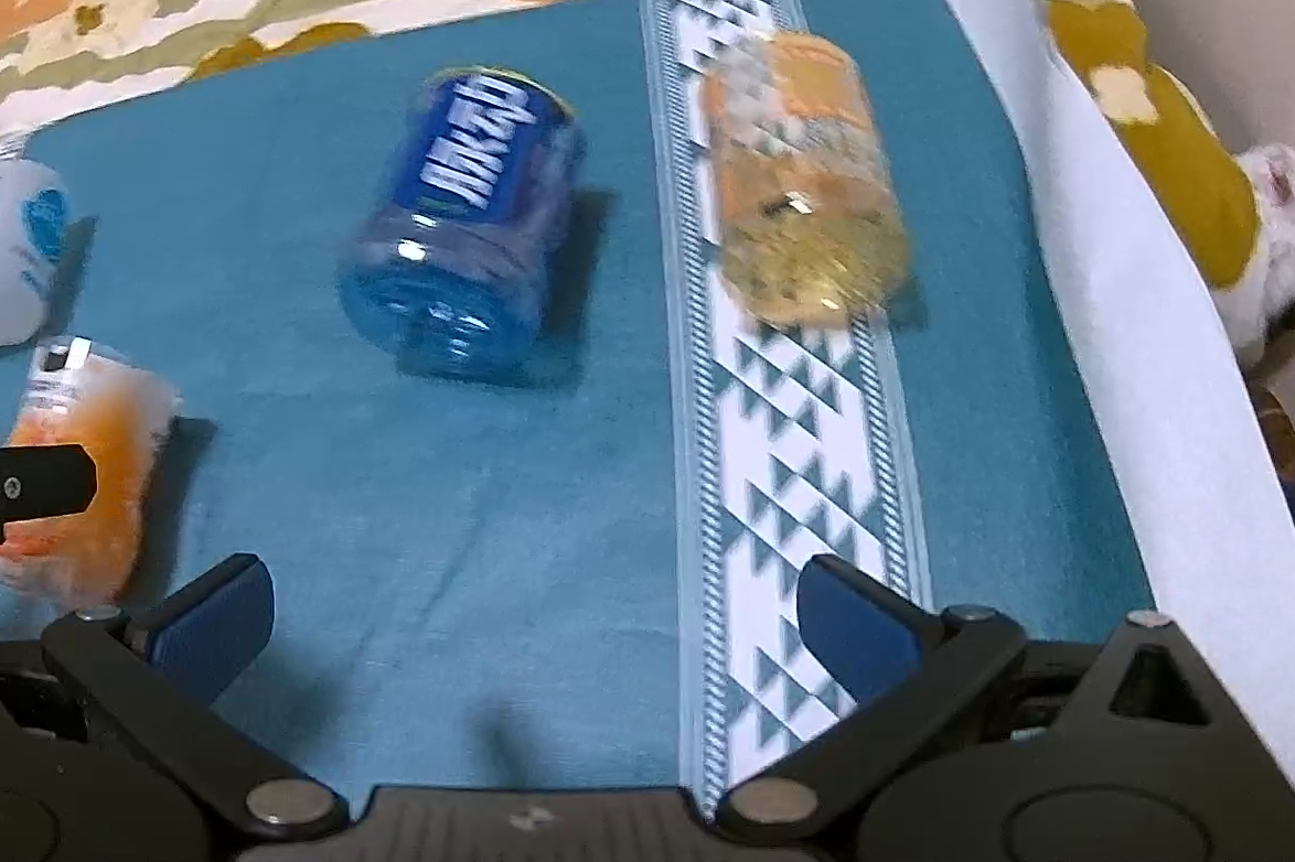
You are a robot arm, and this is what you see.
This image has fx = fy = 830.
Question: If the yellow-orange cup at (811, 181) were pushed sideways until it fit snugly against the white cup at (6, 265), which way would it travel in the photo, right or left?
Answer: left

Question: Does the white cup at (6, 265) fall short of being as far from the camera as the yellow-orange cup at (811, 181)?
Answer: no

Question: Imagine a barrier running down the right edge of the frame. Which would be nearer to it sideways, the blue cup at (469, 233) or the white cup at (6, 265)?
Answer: the blue cup

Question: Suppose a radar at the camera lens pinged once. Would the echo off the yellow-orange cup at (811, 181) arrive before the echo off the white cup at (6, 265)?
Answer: yes

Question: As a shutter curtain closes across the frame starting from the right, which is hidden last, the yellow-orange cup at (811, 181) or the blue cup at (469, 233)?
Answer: the blue cup

